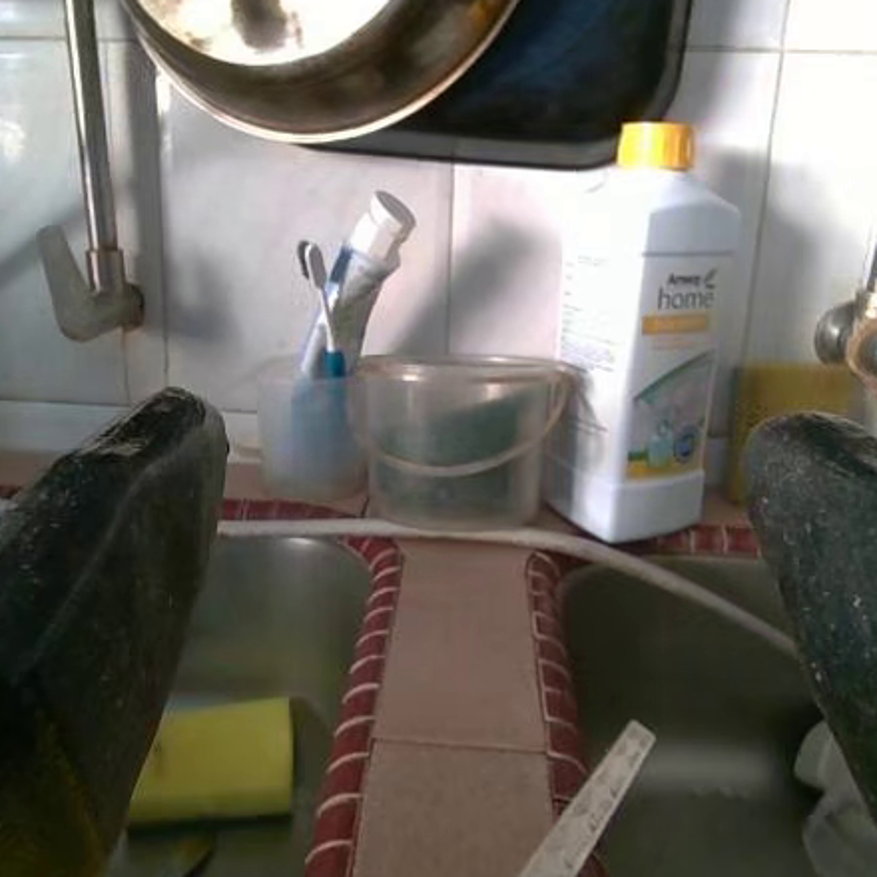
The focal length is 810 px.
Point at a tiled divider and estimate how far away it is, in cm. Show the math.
Position in the image: (449, 660)
Edge pixels: (376, 707), (543, 724)
Span in pixels = √((543 − 376)² + (724 − 707)²) = 168 px
Real span ≈ 6.3 cm
Depth = focal length × real span / span in pixels = 810 × 6.3 / 168 = 30.4 cm
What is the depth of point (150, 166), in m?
0.51
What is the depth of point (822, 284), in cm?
49.5
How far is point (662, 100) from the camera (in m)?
0.45
